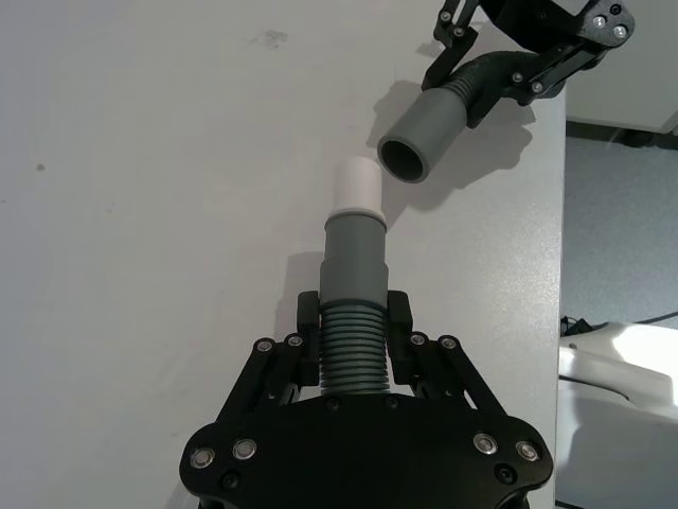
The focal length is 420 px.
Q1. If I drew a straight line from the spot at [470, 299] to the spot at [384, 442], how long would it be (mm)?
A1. 141mm

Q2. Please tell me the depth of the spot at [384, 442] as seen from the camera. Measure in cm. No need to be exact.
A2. 10cm

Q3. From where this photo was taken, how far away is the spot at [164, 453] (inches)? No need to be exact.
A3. 7in

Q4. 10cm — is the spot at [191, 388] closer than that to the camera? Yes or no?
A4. no

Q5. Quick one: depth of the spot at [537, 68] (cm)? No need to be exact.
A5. 20cm

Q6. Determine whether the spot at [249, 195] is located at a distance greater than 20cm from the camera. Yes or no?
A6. yes

